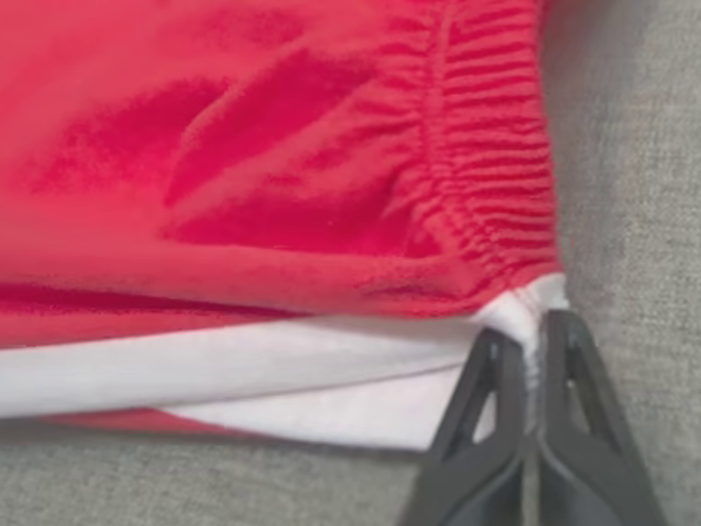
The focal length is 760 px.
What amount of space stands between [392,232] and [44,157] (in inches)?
3.78

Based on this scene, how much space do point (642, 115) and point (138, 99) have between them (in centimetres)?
10.8

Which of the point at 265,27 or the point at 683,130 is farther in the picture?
the point at 265,27

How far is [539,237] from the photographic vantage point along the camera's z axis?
0.113m

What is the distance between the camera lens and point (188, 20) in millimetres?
184

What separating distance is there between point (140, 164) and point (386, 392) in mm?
83

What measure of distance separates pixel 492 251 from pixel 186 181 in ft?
0.235

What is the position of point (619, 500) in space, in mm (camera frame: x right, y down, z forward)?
(25, 23, 68)

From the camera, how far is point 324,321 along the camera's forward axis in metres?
0.131

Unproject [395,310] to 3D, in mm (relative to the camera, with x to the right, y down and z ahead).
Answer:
(7, 7, 120)

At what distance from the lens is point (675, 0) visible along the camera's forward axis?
0.140 m

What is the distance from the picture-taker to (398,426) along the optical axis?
0.121m

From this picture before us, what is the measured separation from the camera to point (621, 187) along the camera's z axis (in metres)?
0.125

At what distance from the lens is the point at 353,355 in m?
0.127

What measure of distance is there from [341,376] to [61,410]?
6.0 centimetres

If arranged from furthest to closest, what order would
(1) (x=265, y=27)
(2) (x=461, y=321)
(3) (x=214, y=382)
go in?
(1) (x=265, y=27) → (3) (x=214, y=382) → (2) (x=461, y=321)

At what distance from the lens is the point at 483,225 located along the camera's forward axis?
0.382 ft

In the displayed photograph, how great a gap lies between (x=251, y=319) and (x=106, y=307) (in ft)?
0.117

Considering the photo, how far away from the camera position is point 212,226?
0.148m

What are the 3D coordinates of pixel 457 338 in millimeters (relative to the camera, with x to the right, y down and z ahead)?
(16, 12, 118)

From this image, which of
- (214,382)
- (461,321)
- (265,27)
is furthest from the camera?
(265,27)

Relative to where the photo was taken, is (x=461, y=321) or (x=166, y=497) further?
(x=166, y=497)
